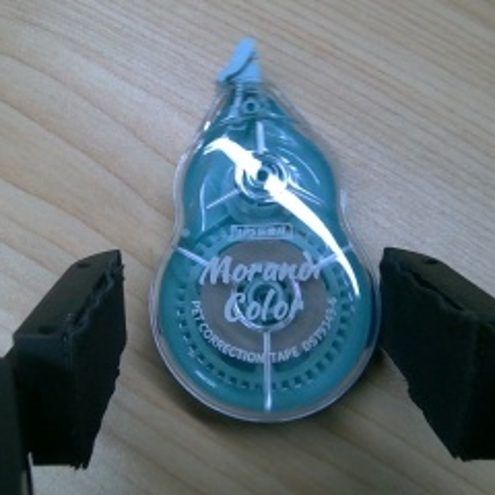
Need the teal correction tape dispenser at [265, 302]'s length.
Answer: 0.067 m
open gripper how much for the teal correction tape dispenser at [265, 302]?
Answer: 0.038 m
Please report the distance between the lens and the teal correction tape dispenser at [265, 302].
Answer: 0.094 m
